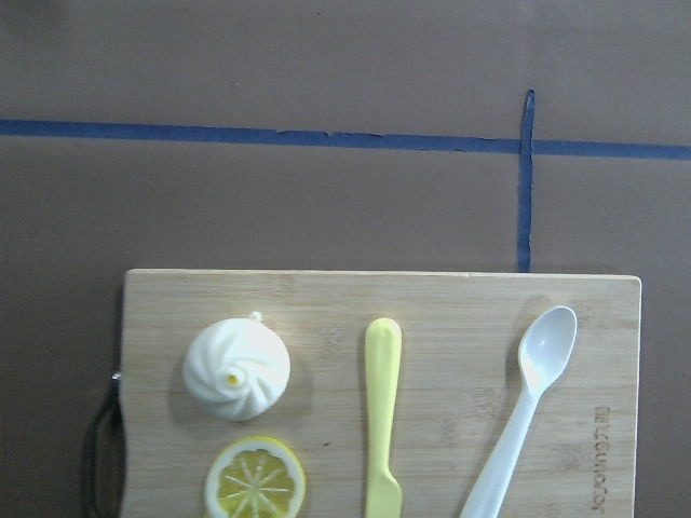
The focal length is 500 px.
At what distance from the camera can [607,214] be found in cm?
34.6

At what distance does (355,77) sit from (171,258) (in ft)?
0.547

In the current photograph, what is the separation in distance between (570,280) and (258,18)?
263 mm

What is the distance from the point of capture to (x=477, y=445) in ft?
1.052

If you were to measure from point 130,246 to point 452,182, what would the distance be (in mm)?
211

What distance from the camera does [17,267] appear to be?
0.307 metres

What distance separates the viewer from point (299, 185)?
1.065ft

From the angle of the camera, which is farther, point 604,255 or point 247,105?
point 604,255

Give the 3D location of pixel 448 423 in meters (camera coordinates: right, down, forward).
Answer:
(0.065, 0.103, 0.318)

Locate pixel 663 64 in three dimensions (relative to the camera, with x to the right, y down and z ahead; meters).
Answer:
(0.223, -0.139, 0.350)

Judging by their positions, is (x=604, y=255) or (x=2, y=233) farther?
(x=604, y=255)

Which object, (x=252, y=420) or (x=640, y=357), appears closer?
(x=252, y=420)

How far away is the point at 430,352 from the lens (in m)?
0.317

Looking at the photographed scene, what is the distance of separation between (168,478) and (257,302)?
11.8 cm

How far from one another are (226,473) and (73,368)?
0.114 m

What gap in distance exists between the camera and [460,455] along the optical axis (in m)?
0.319

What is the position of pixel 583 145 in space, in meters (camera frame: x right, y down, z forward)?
(0.163, -0.080, 0.344)

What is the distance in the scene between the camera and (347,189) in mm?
328

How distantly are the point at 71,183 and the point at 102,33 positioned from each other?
0.096m

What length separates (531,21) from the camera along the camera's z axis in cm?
34.1

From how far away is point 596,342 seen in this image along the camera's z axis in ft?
1.078
